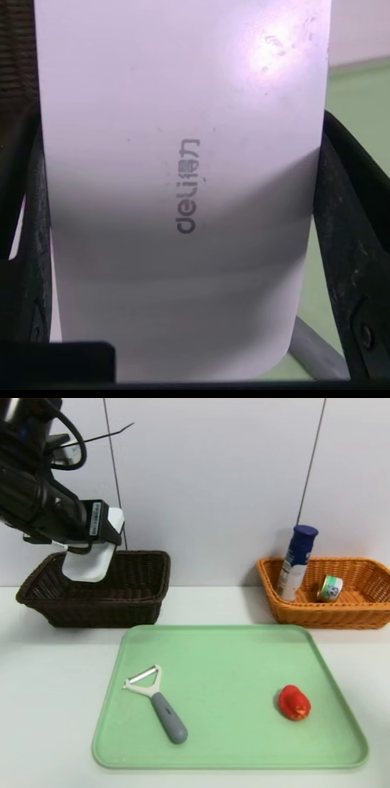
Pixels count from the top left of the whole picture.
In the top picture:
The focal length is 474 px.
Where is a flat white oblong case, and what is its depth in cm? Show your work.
Location: (179, 83)
Endpoints: (41, 122), (322, 122)
Span in pixels = 322 − 41 = 281 px
Physical span ≈ 6.8 cm
Distance = focal length × physical span / span in pixels = 474 × 6.8 / 281 = 11.5 cm
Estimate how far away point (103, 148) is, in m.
0.113
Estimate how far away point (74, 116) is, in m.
0.111
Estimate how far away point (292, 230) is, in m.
0.122
